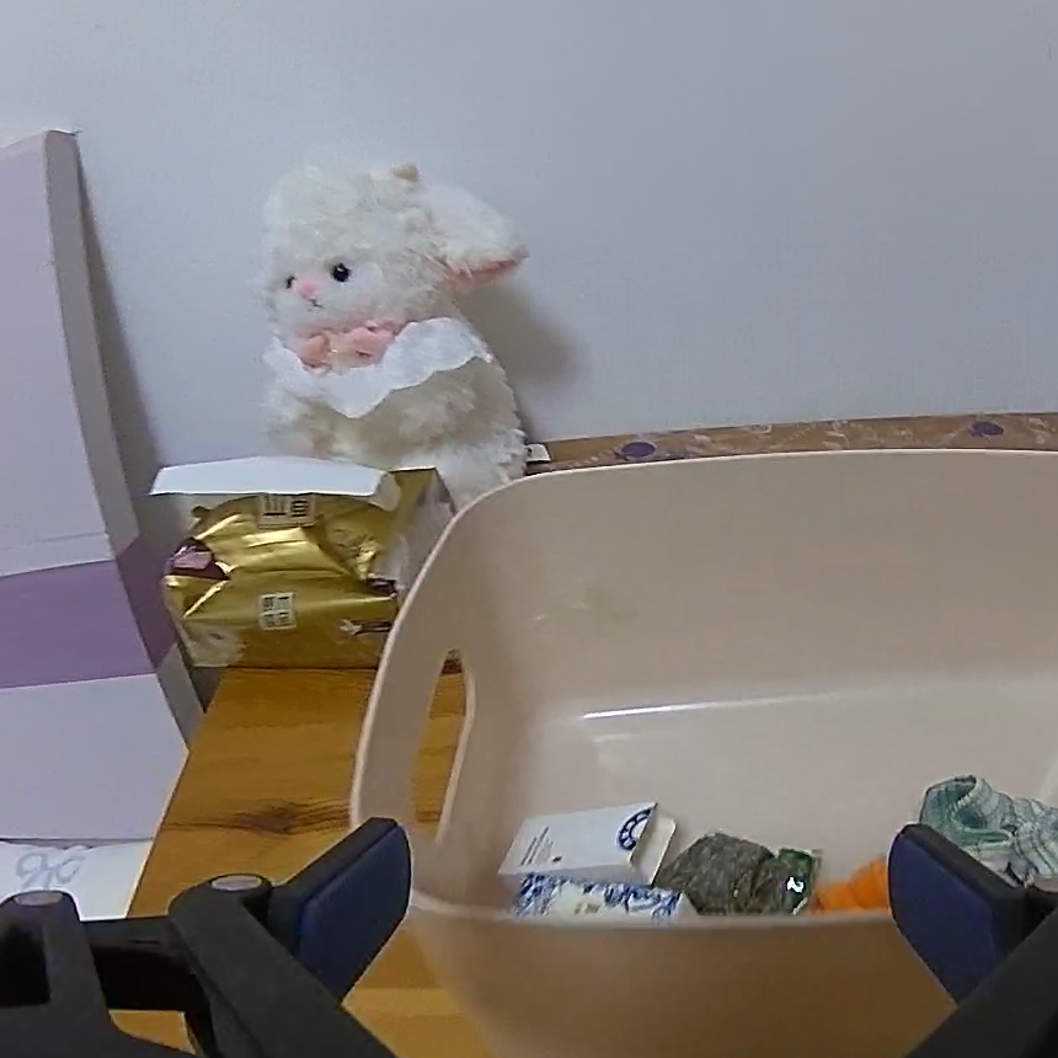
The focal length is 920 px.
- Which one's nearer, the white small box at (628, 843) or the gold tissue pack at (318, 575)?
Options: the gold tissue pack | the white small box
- the white small box
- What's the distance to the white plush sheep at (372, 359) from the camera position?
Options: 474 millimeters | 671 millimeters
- 474 millimeters
